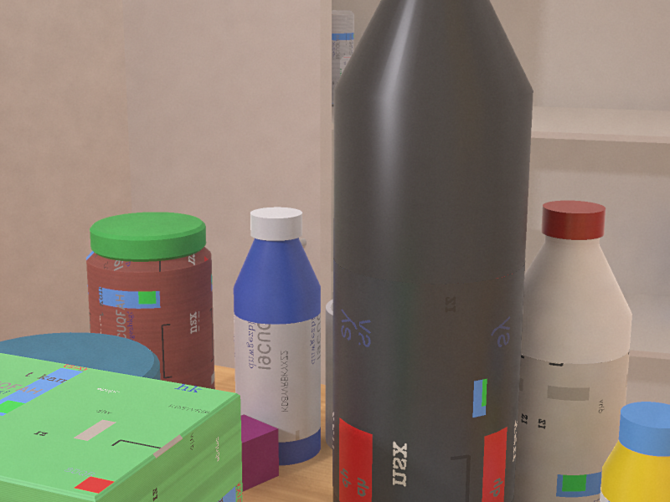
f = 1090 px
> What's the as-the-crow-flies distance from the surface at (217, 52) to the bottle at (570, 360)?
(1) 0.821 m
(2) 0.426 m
(1)
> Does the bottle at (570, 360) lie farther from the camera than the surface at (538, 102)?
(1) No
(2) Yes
(1)
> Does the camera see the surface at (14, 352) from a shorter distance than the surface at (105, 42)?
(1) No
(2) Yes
(2)
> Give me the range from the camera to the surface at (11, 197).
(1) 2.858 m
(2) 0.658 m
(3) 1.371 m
(1)
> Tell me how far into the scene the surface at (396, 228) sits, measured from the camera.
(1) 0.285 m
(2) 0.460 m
(2)
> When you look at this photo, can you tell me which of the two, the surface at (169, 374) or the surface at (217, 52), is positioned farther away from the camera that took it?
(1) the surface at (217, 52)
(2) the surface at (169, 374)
(1)
